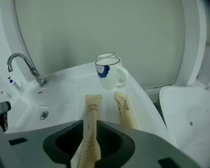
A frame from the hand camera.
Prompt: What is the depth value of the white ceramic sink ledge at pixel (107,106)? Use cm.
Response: 18.3 centimeters.

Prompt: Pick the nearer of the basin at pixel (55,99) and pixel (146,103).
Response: Pixel (146,103).

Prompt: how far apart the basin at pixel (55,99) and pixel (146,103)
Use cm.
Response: 43.2 centimeters.

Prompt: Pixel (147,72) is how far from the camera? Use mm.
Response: 579 millimeters.

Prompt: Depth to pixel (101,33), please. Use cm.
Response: 39.0 centimeters.

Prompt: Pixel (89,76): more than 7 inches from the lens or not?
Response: Yes.

